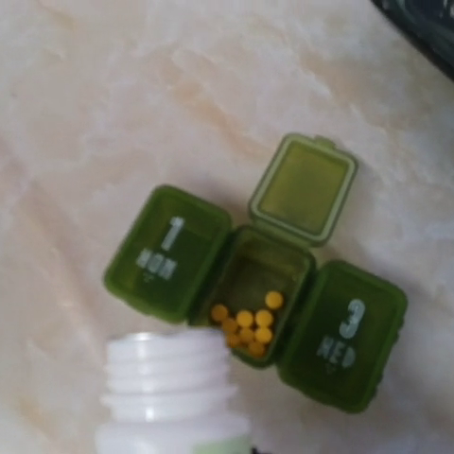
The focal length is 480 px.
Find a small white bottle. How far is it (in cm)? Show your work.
Location: (170, 388)
Opposite edges: (110, 391), (235, 391)
Span in the image = 235 − 110 = 125 px
True span ≈ 2.2 cm
Depth = focal length × true span ÷ span in the image = 480 × 2.2 ÷ 125 = 8.4 cm
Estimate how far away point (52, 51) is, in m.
0.22
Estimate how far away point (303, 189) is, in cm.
16.3
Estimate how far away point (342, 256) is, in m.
0.17
